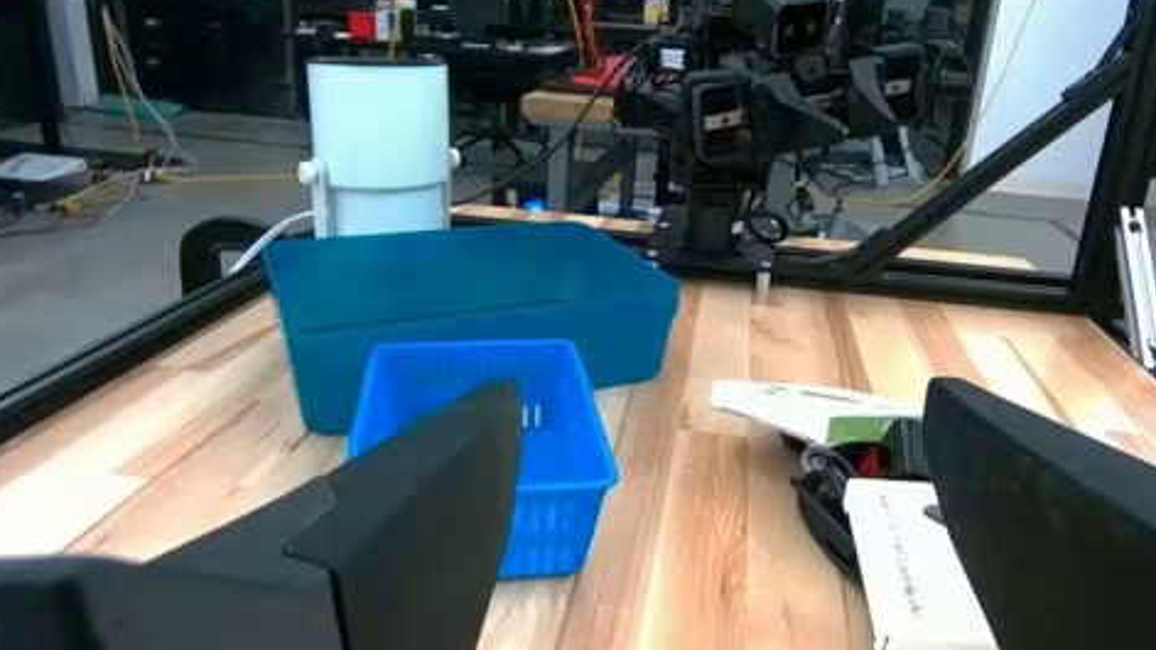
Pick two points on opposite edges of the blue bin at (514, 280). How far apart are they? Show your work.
Real span ~ 24.3 cm
Opposite edges: (286, 339), (675, 310)
Span in the image = sqrt((675 - 286)**2 + (339 - 310)**2) = 390 px
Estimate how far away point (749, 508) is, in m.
0.422
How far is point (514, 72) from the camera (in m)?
3.498
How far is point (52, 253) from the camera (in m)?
3.097
